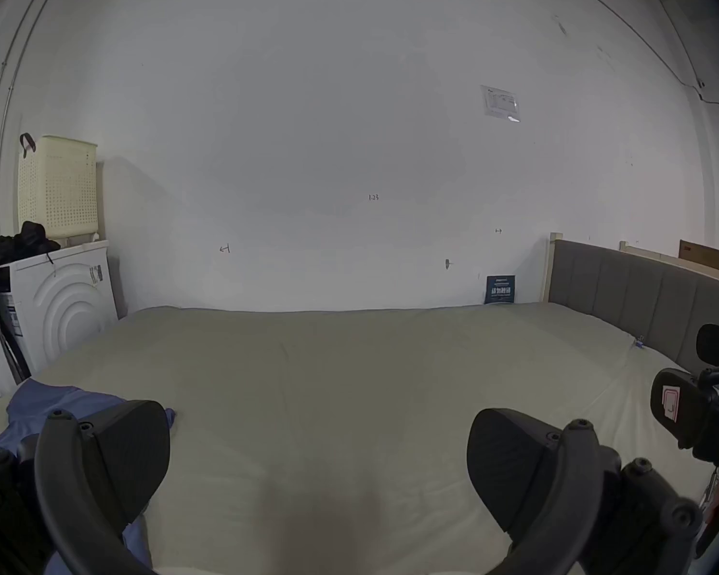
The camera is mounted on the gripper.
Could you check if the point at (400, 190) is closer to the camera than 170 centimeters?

yes

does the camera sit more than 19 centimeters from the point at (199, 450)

yes

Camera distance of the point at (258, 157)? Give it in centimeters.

98.9

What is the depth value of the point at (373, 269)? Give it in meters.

1.152

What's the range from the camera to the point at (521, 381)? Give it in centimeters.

58.8

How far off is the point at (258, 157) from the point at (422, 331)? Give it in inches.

36.5

